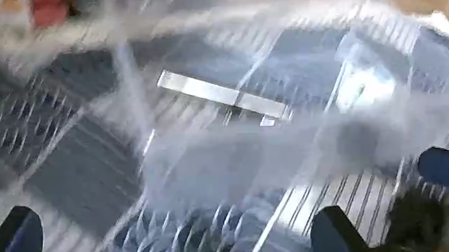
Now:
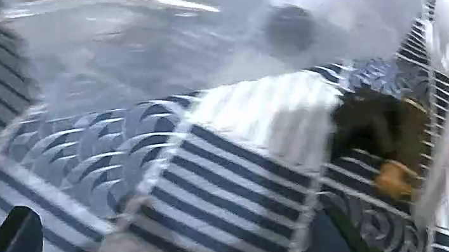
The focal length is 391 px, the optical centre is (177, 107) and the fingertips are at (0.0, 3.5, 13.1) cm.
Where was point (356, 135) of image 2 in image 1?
[407, 235]
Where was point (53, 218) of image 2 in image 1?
out of view
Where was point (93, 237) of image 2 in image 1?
out of view
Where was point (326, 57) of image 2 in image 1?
[384, 157]
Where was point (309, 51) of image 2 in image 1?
[371, 155]
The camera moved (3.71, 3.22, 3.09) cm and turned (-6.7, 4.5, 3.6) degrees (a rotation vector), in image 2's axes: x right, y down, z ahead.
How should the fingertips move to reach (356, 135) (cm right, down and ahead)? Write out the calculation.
In image 1: (407, 235)
Lens distortion: too large to triangulate
Estimated depth ≈ 20.0 cm
Right of the camera ≈ 9.9 cm
Down from the camera ≈ 1.6 cm
Offset = (right, down, depth) - fingertips = (9.9, 1.6, 20.0) - (0.0, 3.5, 13.1) = (9.9, -1.9, 6.9) cm
If I closed now, would that point be between the fingertips? no
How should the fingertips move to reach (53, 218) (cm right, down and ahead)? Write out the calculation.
In image 1: out of view, so can't triangulate
Estimated depth ≈ 16.0 cm
Right of the camera ≈ -5.4 cm
Down from the camera ≈ 4.9 cm
Offset = (right, down, depth) - fingertips = (-5.4, 4.9, 16.0) - (0.0, 3.5, 13.1) = (-5.4, 1.4, 2.9) cm
If I closed now, would that point be between the fingertips? no
